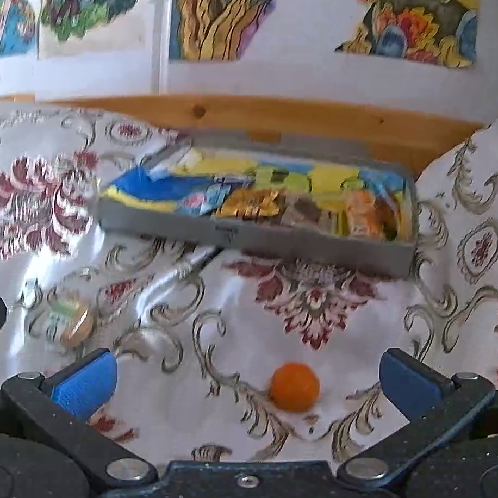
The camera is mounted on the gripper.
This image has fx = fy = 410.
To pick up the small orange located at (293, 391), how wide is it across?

I'd estimate 1.5 in.

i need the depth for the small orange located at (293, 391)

11.4 in.

